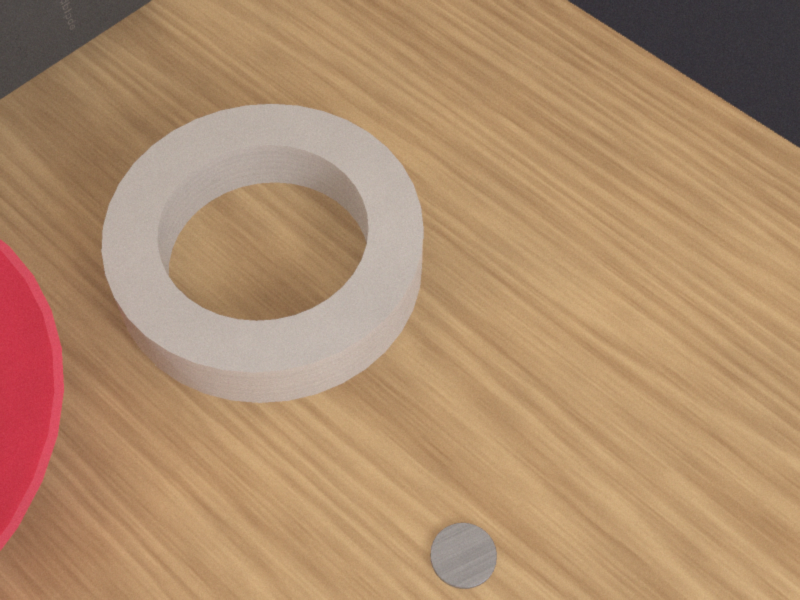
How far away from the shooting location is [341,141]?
437mm

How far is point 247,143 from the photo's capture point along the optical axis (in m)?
0.436

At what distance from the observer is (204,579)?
14.83 inches

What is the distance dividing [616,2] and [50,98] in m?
0.336

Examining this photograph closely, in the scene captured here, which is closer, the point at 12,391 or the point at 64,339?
the point at 12,391

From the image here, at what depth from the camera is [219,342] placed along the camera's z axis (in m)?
0.393

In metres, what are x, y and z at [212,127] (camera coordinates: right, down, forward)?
(-0.071, -0.066, 0.440)

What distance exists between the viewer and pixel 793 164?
1.518 feet

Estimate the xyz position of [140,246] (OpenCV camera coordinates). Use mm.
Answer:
(-93, -19, 413)

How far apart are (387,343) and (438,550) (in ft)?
0.255

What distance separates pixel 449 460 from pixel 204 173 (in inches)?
5.62

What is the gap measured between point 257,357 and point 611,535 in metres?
0.133

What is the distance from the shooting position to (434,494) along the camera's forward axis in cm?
39.2

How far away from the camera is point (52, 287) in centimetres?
43.2

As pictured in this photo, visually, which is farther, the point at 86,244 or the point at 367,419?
the point at 86,244

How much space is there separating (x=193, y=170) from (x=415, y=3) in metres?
0.139

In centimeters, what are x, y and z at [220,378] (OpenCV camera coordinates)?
(-6.1, 2.7, 39.5)

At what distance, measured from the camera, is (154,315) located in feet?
1.307

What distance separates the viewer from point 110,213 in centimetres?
42.0

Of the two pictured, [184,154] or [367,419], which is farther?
[184,154]

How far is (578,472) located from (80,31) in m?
0.275
